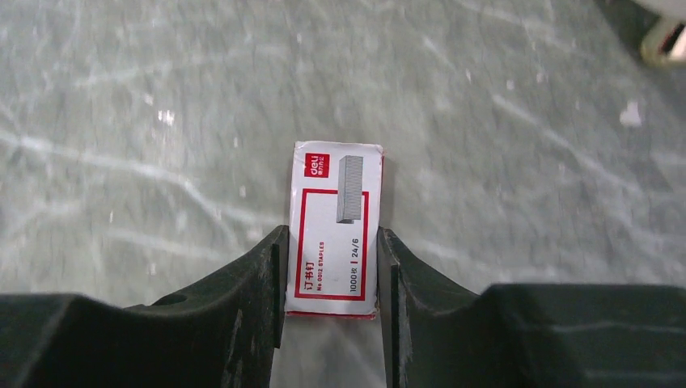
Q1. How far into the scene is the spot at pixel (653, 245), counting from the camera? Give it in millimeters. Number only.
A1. 162

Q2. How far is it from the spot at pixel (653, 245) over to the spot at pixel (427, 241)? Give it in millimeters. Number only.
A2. 107

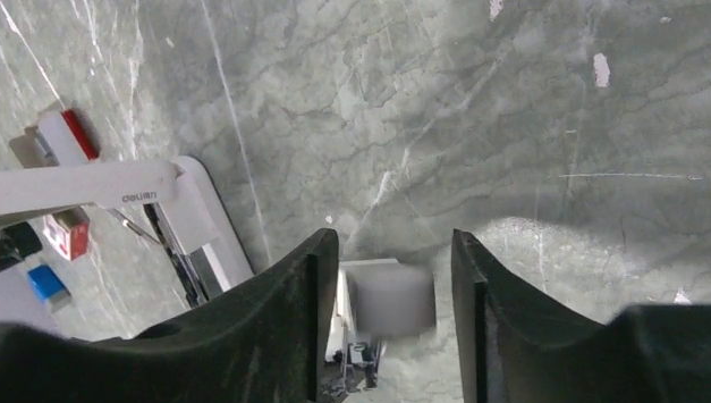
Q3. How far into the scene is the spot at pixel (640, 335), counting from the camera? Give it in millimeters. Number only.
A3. 39

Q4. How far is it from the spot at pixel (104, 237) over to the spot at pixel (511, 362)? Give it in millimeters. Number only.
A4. 420

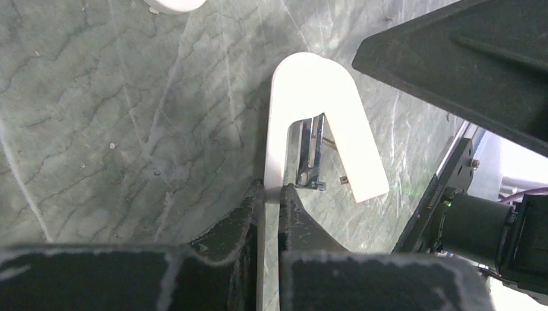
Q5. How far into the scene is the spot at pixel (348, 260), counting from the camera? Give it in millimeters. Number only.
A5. 33

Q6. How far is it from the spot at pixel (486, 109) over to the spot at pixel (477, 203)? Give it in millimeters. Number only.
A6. 241

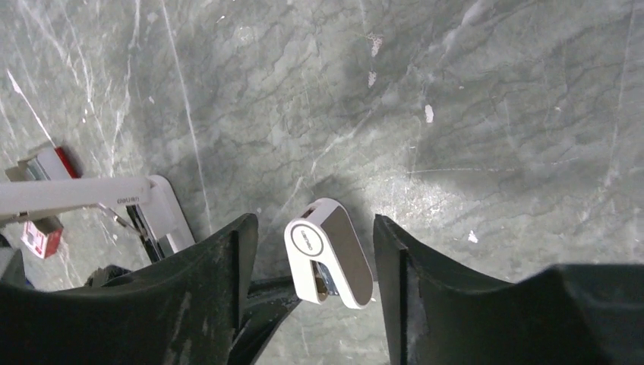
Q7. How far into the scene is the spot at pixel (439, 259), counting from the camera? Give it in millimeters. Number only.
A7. 91

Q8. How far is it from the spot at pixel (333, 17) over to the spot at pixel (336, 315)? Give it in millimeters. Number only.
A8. 191

